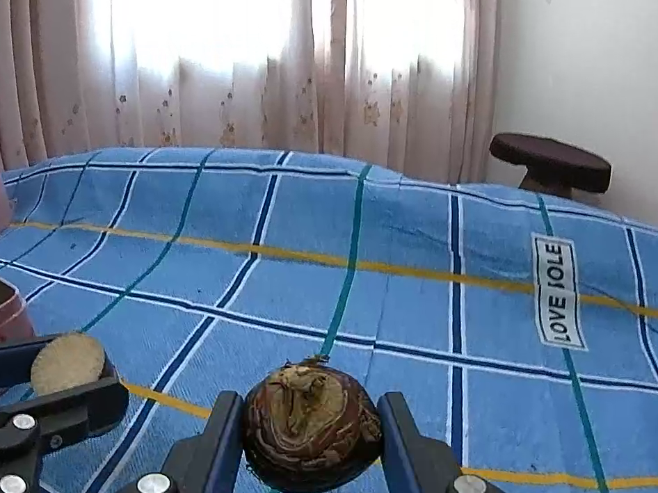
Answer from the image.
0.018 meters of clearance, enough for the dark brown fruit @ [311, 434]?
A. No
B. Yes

A.

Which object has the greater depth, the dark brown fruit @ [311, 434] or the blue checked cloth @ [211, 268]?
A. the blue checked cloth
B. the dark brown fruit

A.

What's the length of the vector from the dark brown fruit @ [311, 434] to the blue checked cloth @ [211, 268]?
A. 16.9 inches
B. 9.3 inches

B.

